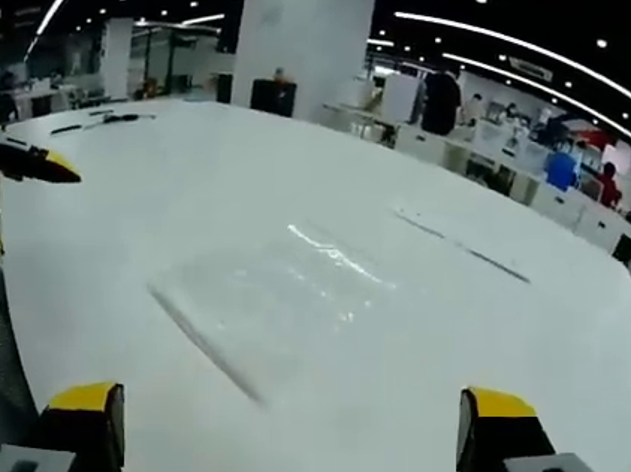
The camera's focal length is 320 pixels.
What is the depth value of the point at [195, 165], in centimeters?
59.7
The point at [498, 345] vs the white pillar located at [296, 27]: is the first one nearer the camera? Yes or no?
yes
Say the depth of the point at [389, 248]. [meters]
0.445
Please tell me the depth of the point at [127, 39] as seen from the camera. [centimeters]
404.3
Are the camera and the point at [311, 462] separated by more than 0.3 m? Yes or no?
no
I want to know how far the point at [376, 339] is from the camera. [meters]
0.282
